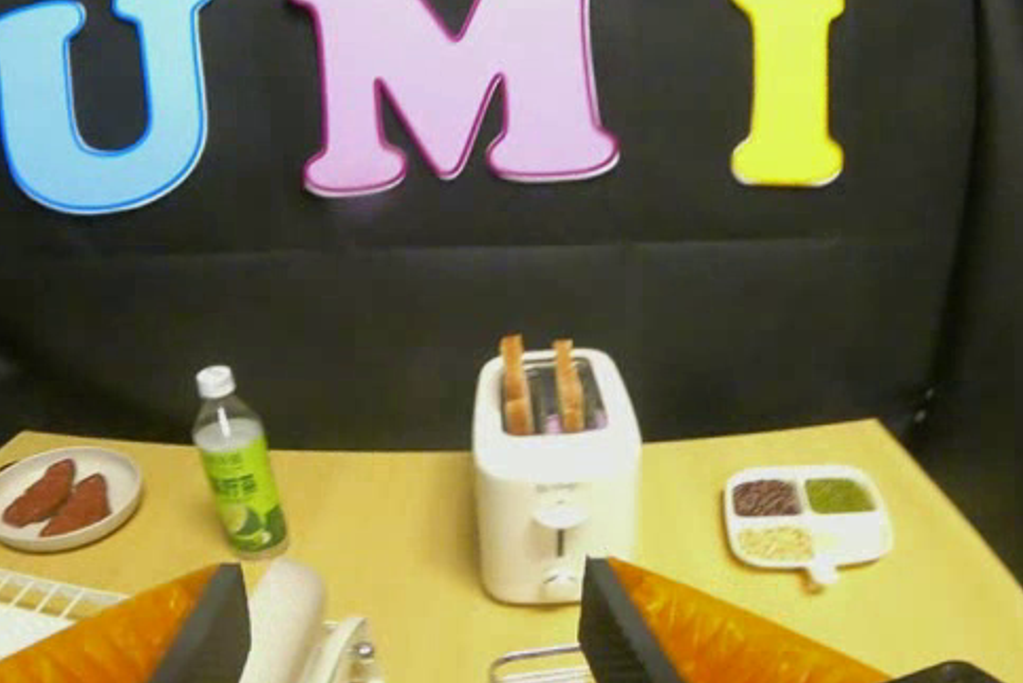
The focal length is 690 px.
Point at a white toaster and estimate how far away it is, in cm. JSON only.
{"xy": [561, 476], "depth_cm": 44.3}
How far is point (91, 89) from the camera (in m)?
0.697
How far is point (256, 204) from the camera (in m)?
0.738
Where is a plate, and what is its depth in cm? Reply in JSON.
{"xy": [100, 459], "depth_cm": 68.1}
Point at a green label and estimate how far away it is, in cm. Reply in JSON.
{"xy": [242, 470], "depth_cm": 52.4}
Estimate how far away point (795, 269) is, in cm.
77.1
